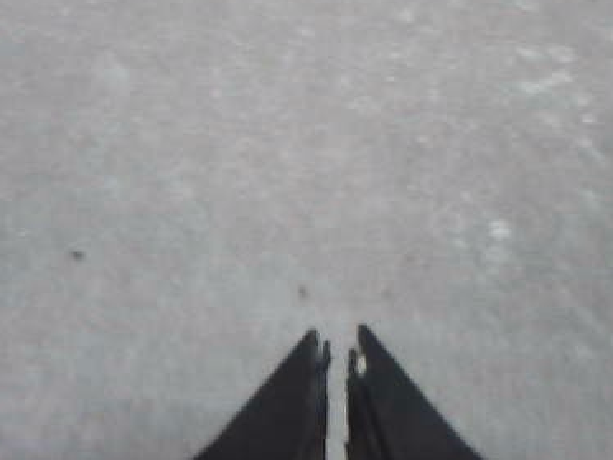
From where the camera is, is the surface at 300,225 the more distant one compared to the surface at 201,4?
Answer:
No
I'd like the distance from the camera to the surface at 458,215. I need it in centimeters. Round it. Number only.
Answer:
29
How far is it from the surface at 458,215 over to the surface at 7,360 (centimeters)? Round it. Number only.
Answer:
17
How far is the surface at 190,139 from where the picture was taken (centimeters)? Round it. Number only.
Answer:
30
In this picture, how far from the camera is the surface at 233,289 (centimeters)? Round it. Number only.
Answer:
25
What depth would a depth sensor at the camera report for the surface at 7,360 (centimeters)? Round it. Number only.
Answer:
22
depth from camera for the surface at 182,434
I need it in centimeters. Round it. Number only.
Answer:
21
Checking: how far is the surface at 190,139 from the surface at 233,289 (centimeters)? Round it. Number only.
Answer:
8
